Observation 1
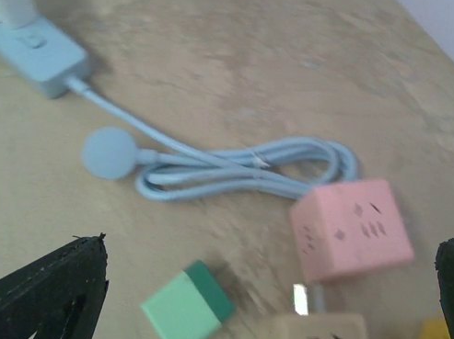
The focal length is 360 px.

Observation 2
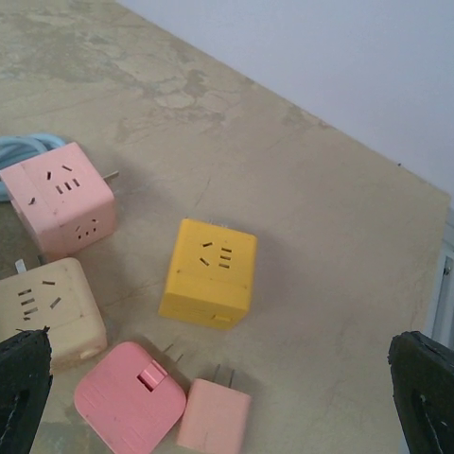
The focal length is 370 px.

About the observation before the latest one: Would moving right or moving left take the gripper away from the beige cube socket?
left

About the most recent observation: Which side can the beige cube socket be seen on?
left

